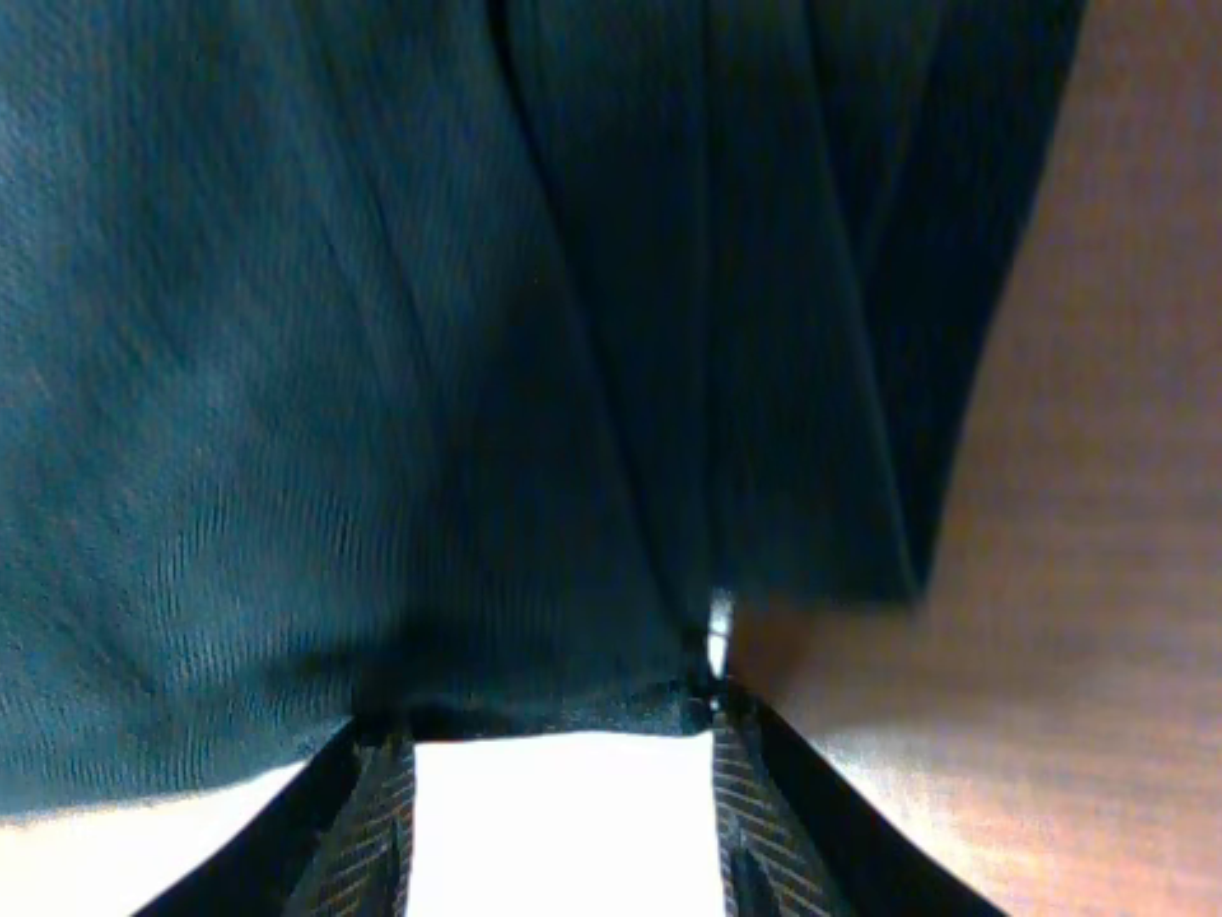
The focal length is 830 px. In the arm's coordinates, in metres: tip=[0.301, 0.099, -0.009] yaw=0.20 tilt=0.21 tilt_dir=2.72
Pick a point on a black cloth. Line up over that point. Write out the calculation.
Black cloth: at (352, 340)
Going straight down, the gripper lands at: (563, 731)
Gap right in the picture ≈ -0.023 m
Gap up in the picture ≈ 0.048 m
Picture right, in the arm's axes = (cos(yaw), sin(yaw)) = (cos(0.20), sin(0.20)) = (0.980, 0.199)
Picture up, in the arm's axes = (-sin(yaw), cos(yaw)) = (-0.199, 0.980)
Move = gap right × picture right + gap up × picture up = -0.023 × (0.980, 0.199) + 0.048 × (-0.199, 0.980) = (-0.032, 0.042) m
New position = tip + move = (0.301, 0.099) + (-0.032, 0.042) = (0.269, 0.141) m
Distance to move = √((-0.032)² + 0.042²) = 0.053 m
Lined up already (within 0.02 m)? 0.053 ≥ 0.02, so no
